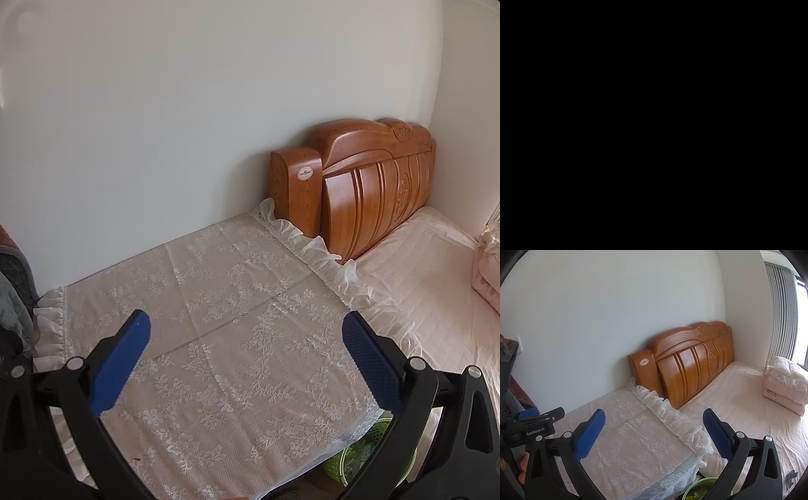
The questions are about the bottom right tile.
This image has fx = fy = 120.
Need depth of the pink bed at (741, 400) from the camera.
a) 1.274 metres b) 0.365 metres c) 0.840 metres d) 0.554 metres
c
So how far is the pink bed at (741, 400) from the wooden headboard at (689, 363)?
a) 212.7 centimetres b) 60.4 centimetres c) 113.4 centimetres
b
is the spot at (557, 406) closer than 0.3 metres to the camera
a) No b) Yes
a
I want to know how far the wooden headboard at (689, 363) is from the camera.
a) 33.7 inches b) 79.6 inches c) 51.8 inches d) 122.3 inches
a
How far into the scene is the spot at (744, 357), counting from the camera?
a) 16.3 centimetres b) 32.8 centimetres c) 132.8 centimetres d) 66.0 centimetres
c
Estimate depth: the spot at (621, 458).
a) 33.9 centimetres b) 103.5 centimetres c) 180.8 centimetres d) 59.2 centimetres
a
